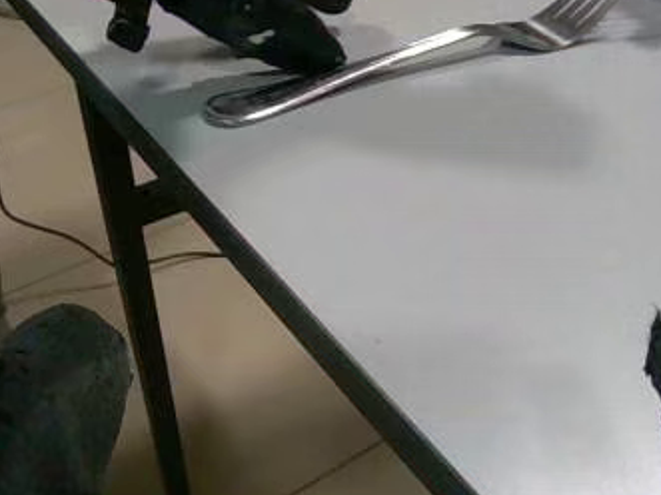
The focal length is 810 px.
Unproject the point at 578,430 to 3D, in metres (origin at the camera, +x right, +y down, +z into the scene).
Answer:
(0.065, 0.049, 0.212)

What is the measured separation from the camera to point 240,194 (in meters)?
0.286

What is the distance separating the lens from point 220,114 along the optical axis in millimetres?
315

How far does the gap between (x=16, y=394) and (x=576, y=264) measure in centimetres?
21.3

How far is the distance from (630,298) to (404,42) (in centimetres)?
16.5

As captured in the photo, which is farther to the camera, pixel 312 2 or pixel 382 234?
pixel 312 2

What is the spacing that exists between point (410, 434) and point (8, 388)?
15.6 cm

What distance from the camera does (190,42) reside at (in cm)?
35.6

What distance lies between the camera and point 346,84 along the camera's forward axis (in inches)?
13.03

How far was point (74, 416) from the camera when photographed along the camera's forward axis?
0.082m

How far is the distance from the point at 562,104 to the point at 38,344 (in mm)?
278

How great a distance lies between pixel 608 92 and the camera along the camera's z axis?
0.330 meters

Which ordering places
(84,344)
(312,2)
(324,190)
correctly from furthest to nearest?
(312,2), (324,190), (84,344)

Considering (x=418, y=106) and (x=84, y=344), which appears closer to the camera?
(x=84, y=344)

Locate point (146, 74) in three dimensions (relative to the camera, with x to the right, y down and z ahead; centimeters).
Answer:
(-7.7, -7.1, 34.0)

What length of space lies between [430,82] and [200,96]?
93 millimetres

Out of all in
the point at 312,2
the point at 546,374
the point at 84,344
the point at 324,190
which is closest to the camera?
the point at 84,344

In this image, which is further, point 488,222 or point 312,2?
point 312,2

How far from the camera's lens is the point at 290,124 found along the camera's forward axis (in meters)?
0.313

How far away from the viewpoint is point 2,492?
67mm

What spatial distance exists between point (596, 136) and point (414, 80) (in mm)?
76

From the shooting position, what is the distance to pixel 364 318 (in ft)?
0.807

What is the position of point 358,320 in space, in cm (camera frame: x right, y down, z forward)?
(0.8, 2.3, 24.5)
